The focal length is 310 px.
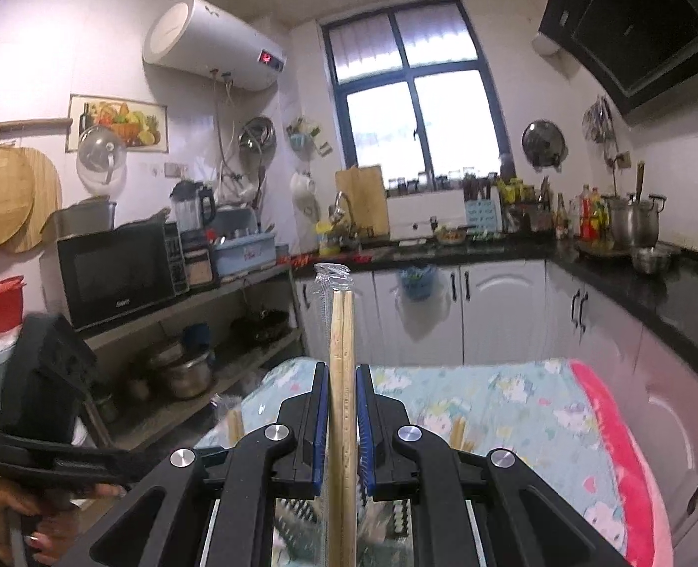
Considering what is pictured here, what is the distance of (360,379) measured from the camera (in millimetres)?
112

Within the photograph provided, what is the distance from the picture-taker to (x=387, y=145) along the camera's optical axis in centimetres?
195.2

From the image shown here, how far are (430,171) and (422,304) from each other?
3.186 ft

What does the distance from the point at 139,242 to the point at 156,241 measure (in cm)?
6.6

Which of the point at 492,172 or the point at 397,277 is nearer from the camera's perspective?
the point at 397,277

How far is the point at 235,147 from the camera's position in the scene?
1.669m

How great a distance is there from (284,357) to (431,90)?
1.964 metres

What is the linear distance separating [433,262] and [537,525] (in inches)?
53.28

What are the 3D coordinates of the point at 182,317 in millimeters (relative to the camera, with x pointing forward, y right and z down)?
(1314, -805, 157)

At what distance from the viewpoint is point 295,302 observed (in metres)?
1.609

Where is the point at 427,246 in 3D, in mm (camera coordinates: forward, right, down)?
(1612, 426, -202)

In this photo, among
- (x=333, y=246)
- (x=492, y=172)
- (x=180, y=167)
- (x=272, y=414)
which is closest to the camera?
(x=272, y=414)

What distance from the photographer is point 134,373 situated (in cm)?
92.3

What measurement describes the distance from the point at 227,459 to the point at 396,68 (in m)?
2.382

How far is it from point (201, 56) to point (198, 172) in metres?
0.660

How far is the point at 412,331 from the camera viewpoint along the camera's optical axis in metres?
1.456

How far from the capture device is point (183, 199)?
1041mm

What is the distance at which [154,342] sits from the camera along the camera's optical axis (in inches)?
44.94

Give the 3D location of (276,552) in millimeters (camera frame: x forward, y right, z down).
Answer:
(259, -88, 332)

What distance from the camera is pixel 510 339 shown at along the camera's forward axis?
50.42 inches

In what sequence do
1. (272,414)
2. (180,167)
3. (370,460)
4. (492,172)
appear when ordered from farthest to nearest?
(492,172)
(180,167)
(272,414)
(370,460)

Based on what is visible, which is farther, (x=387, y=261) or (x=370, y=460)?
(x=387, y=261)

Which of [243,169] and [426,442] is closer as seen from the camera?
[426,442]
